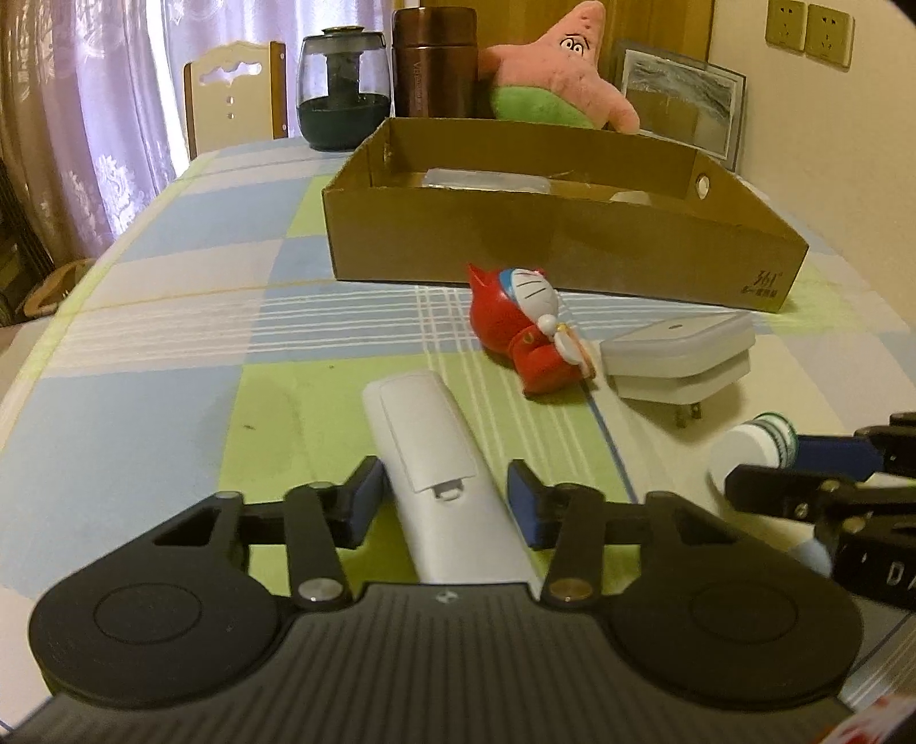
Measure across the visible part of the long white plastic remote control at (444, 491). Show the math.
Real size ≈ 3.5 cm
Endpoints: (398, 514), (489, 471)
Size in pixels = √((489 - 398)² + (514 - 471)²) = 101 px
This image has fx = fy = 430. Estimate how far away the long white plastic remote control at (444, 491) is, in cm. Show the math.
Depth = focal length × real size / size in pixels = 430 × 3.5 / 101 = 14.9 cm
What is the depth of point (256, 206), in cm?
36.1
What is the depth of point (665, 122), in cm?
51.5
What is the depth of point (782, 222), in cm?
23.8
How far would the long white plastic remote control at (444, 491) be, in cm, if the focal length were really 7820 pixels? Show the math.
Depth = focal length × real size / size in pixels = 7820 × 3.5 / 101 = 271.0 cm
